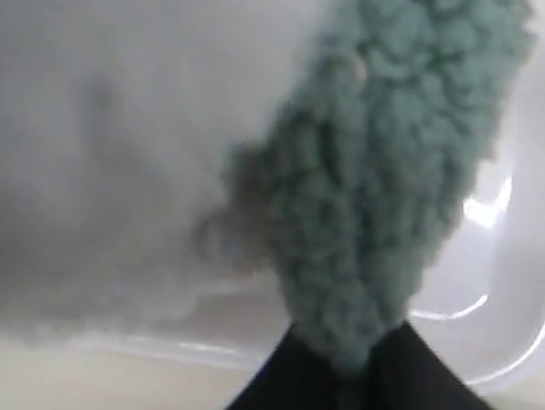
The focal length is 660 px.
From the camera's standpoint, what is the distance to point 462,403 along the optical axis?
3.06 inches

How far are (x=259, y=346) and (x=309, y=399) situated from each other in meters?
0.101

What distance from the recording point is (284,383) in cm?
8.6

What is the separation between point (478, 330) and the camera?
179mm

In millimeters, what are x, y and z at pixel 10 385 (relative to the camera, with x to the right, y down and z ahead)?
(-68, 47, 180)

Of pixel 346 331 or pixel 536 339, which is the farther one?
pixel 536 339

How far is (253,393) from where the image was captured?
0.084 meters

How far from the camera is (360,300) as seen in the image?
94 mm

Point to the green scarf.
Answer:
(403, 154)

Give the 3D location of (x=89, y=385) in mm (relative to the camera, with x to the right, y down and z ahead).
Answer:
(-48, 47, 180)

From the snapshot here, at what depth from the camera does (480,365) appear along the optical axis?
0.179 m

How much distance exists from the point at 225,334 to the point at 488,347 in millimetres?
72

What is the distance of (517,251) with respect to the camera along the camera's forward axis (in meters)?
0.180

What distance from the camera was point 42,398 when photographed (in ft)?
0.589

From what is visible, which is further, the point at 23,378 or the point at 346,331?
the point at 23,378

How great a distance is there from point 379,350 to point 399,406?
16 millimetres

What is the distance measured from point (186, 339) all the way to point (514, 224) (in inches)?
3.76
